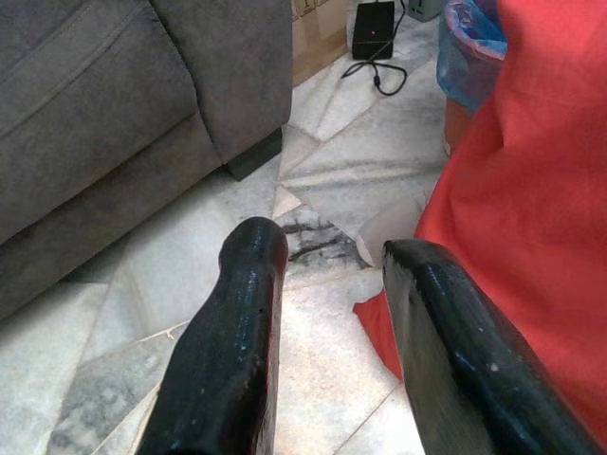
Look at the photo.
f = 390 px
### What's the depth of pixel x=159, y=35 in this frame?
approx. 487 mm

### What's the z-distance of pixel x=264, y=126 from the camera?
approx. 719 mm

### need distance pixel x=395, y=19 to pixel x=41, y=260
approx. 985 mm

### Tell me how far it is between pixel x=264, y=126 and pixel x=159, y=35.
approx. 261 mm

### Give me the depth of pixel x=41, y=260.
approx. 581 mm

